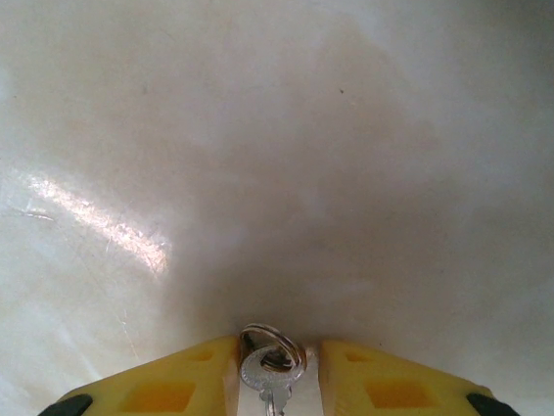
1. What's the depth of the key at column 264, row 371 in this frame?
93 millimeters
2. does the camera sit more than 100 millimeters from the pale marbled table at column 279, row 116
Write 1 for yes and 0 for no.
0
3. What depth would a depth sensor at the camera report for pixel column 546, row 255?
84 millimeters
4. Which one is closer up, pixel column 261, row 314 or pixel column 456, row 406?
pixel column 456, row 406
5. Compute the depth of pixel column 307, row 13 in camera coordinates.
72 millimeters
6. Report the depth value at pixel column 292, row 341.
91 millimeters
